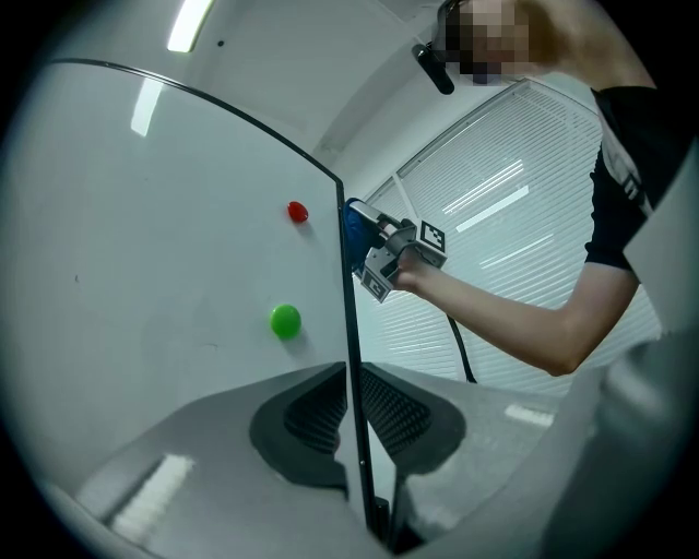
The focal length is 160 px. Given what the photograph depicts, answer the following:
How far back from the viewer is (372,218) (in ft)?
0.843

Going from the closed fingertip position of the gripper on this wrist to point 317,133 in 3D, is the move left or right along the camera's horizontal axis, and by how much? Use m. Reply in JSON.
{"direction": "left", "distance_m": 0.330}

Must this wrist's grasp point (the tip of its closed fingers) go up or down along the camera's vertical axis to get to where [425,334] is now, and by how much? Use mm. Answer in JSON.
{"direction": "down", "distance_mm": 181}

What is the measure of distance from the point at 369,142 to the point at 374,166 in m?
0.341

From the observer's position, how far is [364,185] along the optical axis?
3.693ft

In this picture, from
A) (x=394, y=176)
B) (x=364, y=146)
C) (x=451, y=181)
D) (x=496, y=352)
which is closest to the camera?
(x=496, y=352)

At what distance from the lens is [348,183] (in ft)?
4.247

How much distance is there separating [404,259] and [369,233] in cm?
7.3

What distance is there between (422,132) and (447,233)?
2.357 ft

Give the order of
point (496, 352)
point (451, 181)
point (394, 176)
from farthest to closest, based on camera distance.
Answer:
1. point (394, 176)
2. point (451, 181)
3. point (496, 352)

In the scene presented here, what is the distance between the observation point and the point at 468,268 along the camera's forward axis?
542 mm

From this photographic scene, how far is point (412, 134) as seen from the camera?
32.48 inches

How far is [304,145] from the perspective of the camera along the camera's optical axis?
1361 millimetres

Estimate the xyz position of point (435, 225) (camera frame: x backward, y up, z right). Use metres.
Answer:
(-0.669, 0.236, 0.376)

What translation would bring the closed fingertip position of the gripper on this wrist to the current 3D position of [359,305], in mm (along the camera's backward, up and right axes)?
(-847, -105, 46)

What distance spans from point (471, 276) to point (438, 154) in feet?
2.153

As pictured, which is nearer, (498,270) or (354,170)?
(498,270)

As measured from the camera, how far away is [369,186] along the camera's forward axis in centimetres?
107.0

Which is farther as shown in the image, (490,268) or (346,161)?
(346,161)

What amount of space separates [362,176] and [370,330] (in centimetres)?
112.3

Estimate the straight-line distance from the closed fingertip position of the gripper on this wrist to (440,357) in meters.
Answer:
0.625

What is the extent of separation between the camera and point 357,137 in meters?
1.301

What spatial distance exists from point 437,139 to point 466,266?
28.46 inches

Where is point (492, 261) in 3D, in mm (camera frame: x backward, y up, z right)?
(-476, 59, 498)

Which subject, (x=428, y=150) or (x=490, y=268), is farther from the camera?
(x=428, y=150)

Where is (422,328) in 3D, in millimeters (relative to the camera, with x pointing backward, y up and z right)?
(-649, -211, 301)

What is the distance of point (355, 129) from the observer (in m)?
1.287
